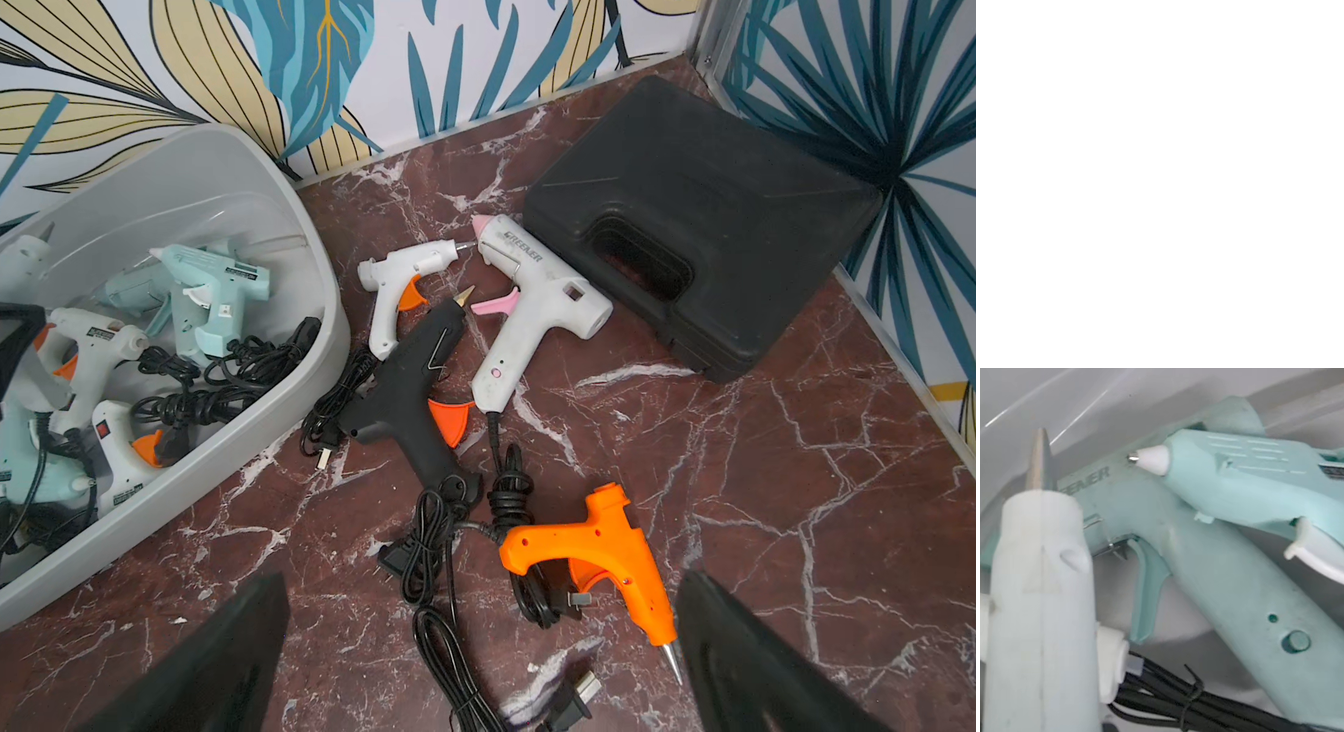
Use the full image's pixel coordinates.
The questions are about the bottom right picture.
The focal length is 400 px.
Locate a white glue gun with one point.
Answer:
[1041,625]

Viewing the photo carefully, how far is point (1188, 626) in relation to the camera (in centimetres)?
22.3

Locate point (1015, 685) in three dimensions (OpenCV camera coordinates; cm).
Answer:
(-2.6, 2.2, 6.9)

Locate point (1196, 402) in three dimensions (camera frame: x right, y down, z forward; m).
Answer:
(0.018, -0.081, 0.245)

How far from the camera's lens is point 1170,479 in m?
0.177

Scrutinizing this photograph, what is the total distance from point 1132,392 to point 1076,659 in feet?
0.671

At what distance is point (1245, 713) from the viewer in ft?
0.606

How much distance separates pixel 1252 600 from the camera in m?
0.178

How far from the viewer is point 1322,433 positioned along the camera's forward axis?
237 mm

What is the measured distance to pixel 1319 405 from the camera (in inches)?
9.24

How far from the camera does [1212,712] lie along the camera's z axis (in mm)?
189

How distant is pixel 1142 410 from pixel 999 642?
0.654 ft

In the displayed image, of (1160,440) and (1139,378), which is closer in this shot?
(1160,440)

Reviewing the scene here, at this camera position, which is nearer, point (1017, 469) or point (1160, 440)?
point (1160, 440)

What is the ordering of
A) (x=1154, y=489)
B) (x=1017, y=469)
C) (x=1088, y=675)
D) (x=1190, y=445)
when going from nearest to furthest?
(x=1088, y=675), (x=1190, y=445), (x=1154, y=489), (x=1017, y=469)

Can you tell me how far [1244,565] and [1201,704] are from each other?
0.193 feet

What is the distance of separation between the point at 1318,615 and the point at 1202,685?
0.183 ft

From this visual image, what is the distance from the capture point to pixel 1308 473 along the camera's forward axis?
180 mm
